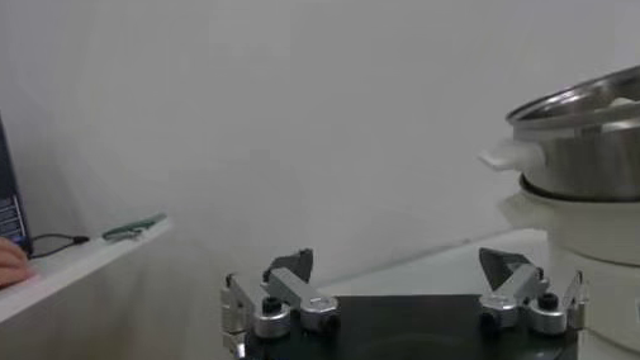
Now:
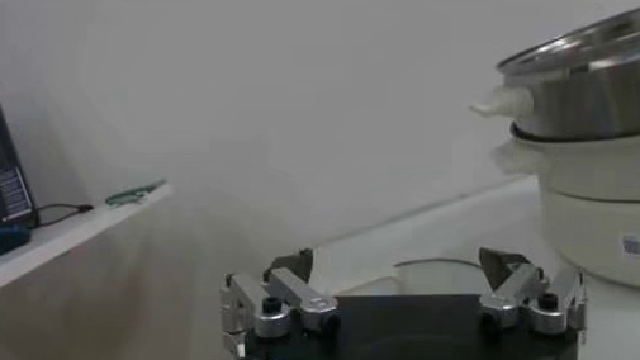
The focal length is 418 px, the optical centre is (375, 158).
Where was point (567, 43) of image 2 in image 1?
[576, 95]
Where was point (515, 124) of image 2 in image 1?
[524, 177]
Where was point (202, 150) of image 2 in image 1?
[203, 184]
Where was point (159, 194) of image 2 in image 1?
[157, 230]
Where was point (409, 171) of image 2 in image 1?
[413, 214]
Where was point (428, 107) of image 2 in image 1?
[434, 150]
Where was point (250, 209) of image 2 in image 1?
[248, 247]
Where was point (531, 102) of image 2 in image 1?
[542, 158]
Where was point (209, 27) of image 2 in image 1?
[219, 63]
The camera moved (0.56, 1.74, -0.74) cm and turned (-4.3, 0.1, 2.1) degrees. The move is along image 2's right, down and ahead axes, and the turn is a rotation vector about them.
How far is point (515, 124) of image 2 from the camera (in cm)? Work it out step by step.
Match in image 1: (524, 177)
Lens distortion: small
Corrected for the turn = (524, 177) rotated by (4.3, -0.1, -2.1) degrees = (523, 140)
Shift in y = 140 - 124 = 16 px
Pixels from centre = 140 - 158 = -18 px
Depth = (focal length × move down - pixels from centre × move ahead) / shift = (418 × 1.74 - (-18) × (-0.74)) / 16 = (727.32 - 13.32) / 16 = 714 / 16 = 44.6 cm
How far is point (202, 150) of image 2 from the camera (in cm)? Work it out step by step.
Match in image 1: (203, 184)
Lens distortion: small
Corrected for the turn = (203, 184) rotated by (4.3, -0.1, -2.1) degrees = (203, 159)
Shift in y = 159 - 150 = 9 px, too small to triangulate
Estimated depth ≈ 76.1 cm
